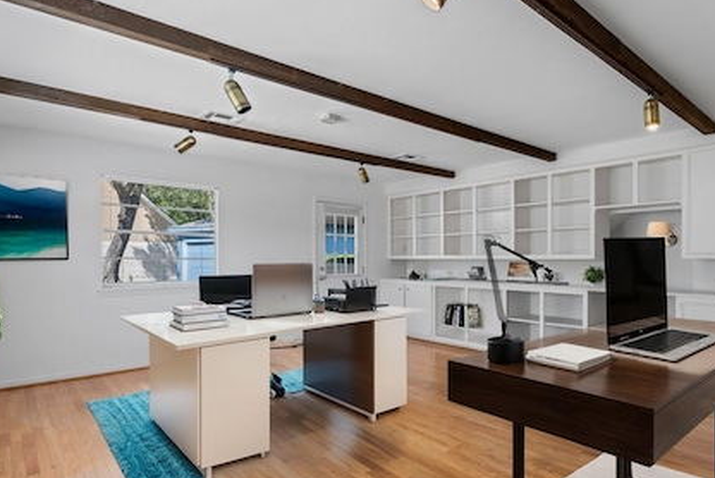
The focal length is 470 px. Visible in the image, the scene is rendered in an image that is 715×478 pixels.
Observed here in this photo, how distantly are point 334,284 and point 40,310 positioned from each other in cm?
349

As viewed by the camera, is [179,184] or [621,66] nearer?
[621,66]

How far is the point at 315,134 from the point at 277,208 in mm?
1997

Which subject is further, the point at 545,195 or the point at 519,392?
the point at 545,195

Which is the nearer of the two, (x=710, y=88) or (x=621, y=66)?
(x=621, y=66)

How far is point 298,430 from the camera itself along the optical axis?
339 cm

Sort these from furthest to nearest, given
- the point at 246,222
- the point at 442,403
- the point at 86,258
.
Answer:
the point at 246,222 > the point at 86,258 > the point at 442,403

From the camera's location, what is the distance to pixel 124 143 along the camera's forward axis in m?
5.38

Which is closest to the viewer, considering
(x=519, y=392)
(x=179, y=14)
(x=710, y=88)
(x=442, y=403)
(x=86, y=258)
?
(x=519, y=392)

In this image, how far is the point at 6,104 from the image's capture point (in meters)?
4.14

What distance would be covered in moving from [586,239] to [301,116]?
3.34m

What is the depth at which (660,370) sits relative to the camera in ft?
4.64

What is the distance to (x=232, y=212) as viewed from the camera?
20.2ft

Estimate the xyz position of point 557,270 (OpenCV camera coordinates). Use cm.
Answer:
(253, 40, 554)

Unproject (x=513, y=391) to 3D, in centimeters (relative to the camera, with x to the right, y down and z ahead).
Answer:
(51, 50, 144)

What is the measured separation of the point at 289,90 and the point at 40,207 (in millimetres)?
3036

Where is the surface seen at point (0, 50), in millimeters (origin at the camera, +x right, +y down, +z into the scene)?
(-1997, -1065, 3041)

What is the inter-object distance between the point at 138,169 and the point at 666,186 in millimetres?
5549

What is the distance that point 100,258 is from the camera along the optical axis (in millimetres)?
5253

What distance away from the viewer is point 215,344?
2819 millimetres

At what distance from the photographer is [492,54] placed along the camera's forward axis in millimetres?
2727

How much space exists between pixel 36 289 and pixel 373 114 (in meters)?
3.64

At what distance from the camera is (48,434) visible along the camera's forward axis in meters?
3.57
